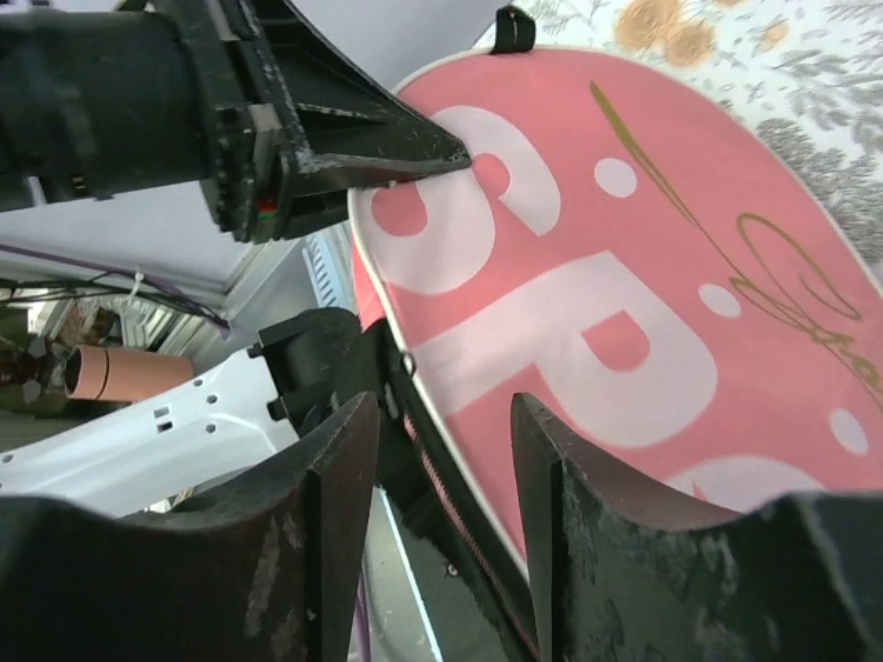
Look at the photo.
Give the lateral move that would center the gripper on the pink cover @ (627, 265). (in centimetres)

right: 7.5

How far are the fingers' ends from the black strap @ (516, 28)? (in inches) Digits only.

7.7

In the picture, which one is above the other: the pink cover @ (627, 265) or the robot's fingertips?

the pink cover @ (627, 265)

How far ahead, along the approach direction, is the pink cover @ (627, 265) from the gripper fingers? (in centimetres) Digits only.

8.1

